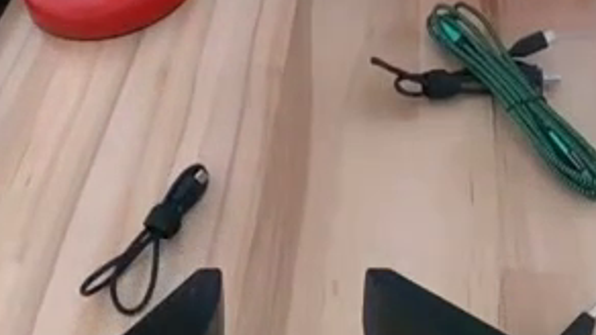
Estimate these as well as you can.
1. Can you tell how far pixel (88, 152) is from the camera? Give it in cm.
~43.8 cm.
2. Guess how far pixel (548, 168) is from the lens. Give it in cm.
~40.5 cm.
3. Give an estimate of the distance between pixel (548, 168) and pixel (464, 178). Give it in cm.
~4.9 cm.
4. So how far away from us is pixel (217, 209) in this picture? Give it in cm.
~40.3 cm.
5. Tell me if pixel (529, 162) is nearer to the camera than 20 cm. (Y/N)
N.
6. Estimate how far from the lens pixel (68, 266) is. Give it in cm.
~38.4 cm.
7. Depth estimate for pixel (464, 178), please. Give it in cm.
~40.5 cm.
8. Checking: how far is pixel (450, 262) from my camera right now? Give it in cm.
~37.0 cm.
